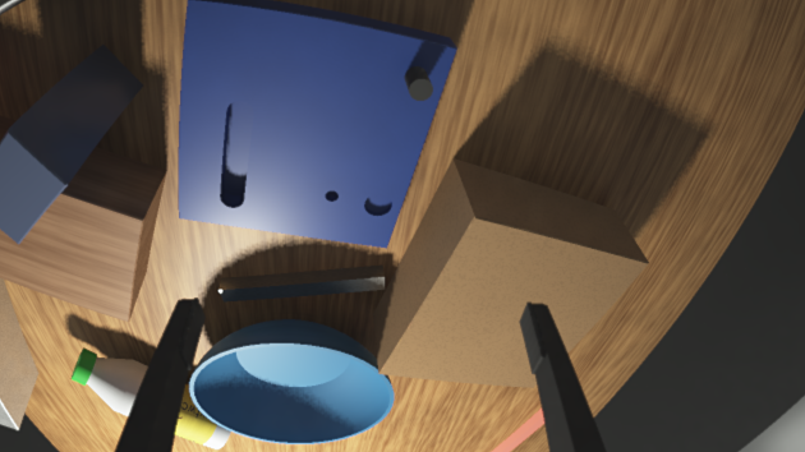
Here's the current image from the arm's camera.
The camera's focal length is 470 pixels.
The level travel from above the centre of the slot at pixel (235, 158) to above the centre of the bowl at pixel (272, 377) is 197 mm.
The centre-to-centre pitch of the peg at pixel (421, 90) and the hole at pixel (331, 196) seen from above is 80 mm.
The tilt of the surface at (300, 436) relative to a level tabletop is 75°.
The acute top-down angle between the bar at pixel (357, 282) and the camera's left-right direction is 1°.
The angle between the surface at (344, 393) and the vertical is 44°.
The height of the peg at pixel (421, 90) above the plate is 16 mm.
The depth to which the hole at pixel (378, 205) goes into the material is 4 mm.
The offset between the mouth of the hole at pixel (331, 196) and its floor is 5 mm.
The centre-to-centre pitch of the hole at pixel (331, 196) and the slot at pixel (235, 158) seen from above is 56 mm.
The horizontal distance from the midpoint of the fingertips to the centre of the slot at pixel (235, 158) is 61 mm.
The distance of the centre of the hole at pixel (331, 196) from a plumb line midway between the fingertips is 41 mm.
